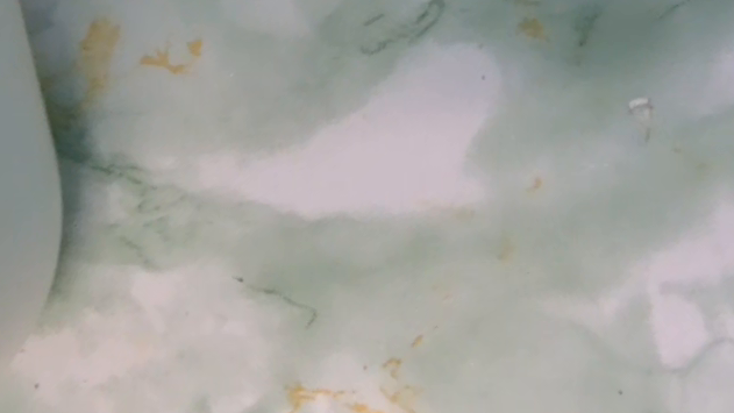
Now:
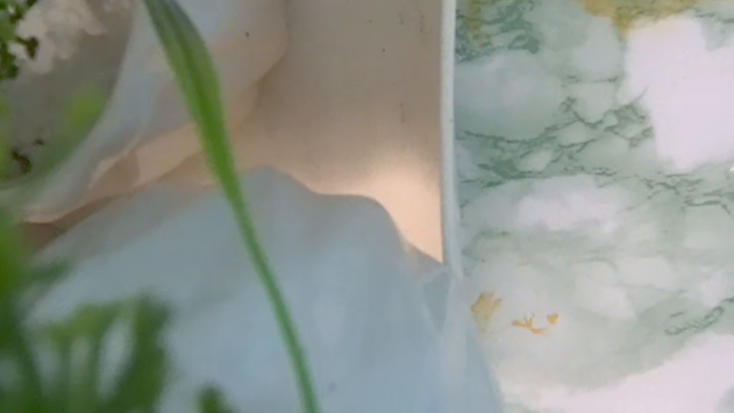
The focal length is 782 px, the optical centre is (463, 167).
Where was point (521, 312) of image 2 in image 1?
[150, 43]
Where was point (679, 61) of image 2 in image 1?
out of view
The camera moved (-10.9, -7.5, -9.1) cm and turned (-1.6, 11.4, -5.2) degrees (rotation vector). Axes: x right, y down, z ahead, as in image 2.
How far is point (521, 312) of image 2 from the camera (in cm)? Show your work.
Match in image 1: (150, 43)
Lens distortion: small, but non-square pixels can throw off triangulation
Depth ≈ 23.3 cm
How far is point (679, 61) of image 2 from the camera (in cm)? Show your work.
Match in image 1: out of view, so can't triangulate
Depth ≈ 22.3 cm
